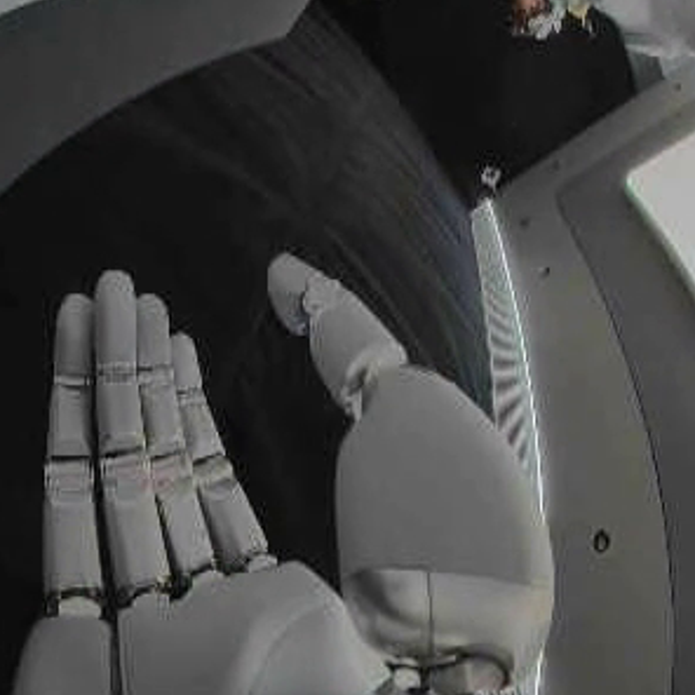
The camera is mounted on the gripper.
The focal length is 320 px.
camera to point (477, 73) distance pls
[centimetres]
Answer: 240 cm
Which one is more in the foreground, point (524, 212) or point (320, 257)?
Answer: Point (320, 257)
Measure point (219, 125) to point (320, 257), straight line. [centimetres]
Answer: 43 cm
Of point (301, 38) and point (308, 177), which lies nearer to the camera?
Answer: Point (308, 177)
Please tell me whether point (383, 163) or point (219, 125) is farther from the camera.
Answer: Point (383, 163)
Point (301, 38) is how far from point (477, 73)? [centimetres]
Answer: 172 cm
